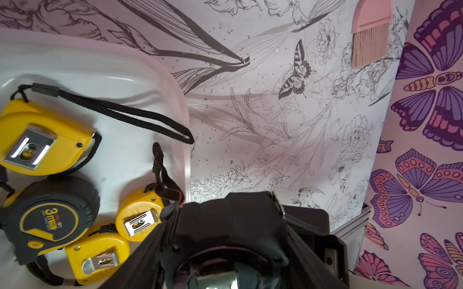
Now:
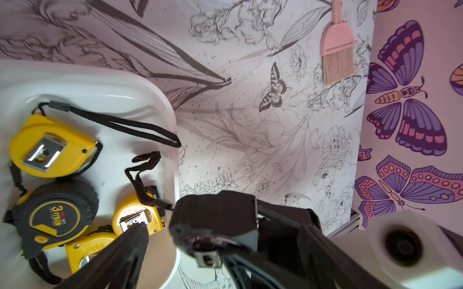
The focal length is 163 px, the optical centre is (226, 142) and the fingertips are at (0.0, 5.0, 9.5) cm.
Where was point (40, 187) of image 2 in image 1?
[31, 185]
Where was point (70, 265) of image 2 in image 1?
[71, 266]
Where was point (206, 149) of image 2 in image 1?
[218, 141]
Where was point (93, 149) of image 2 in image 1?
[90, 142]
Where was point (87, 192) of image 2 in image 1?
[85, 191]
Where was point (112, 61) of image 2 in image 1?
[109, 33]
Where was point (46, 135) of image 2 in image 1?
[30, 126]
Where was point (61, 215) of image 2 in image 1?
[56, 218]
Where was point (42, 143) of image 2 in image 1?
[27, 137]
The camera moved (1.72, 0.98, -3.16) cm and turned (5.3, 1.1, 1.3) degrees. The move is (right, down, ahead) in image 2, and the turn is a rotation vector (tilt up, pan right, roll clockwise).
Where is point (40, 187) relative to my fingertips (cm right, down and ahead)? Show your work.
Match in image 1: (31, 185)
Lens distortion: small
With the camera's turn undone = (31, 185) rotated by (-5.3, -1.1, -1.3) degrees = (18, 208)
Shift in x = 18 − 40 = -22 px
Pixels from centre = 18 − 226 = -208 px
Depth = (focal length × move right − pixels from centre × move ahead) ÷ shift = (163 × 1.72 − (-208) × (-3.16)) ÷ (-22) = (280.36 − 657.28) ÷ (-22) = -376.92 ÷ (-22) = 17.1 cm
Right of the camera ≈ -19.6 cm
Down from the camera ≈ 4.5 cm
From the fingertips = (right, down, depth) − fingertips = (-19.6, 4.5, 17.1) − (0.0, 5.0, 9.5) = (-19.6, -0.5, 7.6) cm
Between the fingers? no
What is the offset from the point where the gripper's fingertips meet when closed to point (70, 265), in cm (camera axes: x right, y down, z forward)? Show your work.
Match in image 1: (71, 266)
Lens distortion: small
With the camera's turn undone = (71, 266) rotated by (-5.3, -1.1, -1.3) degrees = (55, 299)
Shift in y = 299 − 265 = 34 px
Pixels from centre = 299 − 142 = 157 px
Depth = (focal length × move down − pixels from centre × move ahead) ÷ shift = (163 × 0.98 − 157 × (-3.16)) ÷ 34 = (159.74 − (-496.12)) ÷ 34 = 655.86 ÷ 34 = 19.3 cm
Right of the camera ≈ -18.6 cm
Down from the camera ≈ 13.8 cm
From the fingertips = (right, down, depth) − fingertips = (-18.6, 13.8, 19.3) − (0.0, 5.0, 9.5) = (-18.6, 8.8, 9.8) cm
Between the fingers? no
